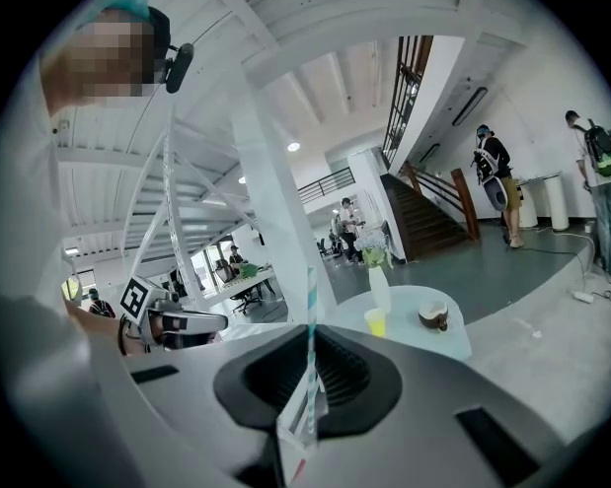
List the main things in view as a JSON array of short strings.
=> ["striped straw", "yellow cup", "white vase with flowers", "brown and white round object", "light-colored table", "staircase", "white pillar", "people", "backpack", "ceiling lights", "gripper"]
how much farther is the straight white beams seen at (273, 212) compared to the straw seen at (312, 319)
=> 0.68 m
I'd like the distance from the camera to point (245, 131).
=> 0.79 m
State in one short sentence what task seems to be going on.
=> A hand-held gripper seems to be handling a striped drinking straw, perhaps to put it in a drink.
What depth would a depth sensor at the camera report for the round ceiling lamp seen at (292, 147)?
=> 4.74 m
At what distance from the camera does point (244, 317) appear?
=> 2.39 m
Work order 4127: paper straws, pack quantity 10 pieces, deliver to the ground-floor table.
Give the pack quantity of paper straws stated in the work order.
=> 10 pieces
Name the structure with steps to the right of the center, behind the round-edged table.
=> A dark brown staircase
